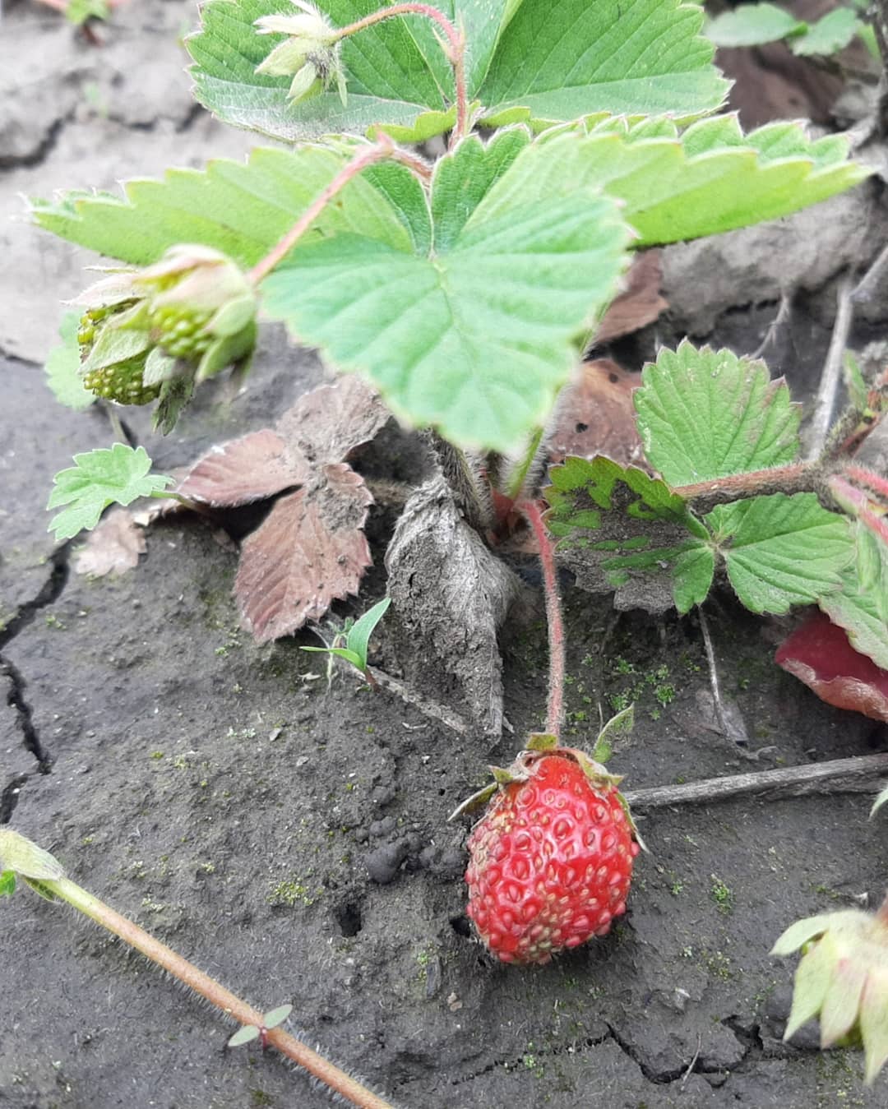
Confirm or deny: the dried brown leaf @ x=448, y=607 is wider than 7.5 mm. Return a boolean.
True
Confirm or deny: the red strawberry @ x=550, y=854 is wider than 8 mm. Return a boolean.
True
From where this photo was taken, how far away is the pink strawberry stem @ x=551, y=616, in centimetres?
20.7
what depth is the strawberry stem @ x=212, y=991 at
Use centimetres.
18.0
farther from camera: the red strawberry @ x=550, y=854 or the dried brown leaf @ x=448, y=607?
dried brown leaf
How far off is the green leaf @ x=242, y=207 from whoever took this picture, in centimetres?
16.2
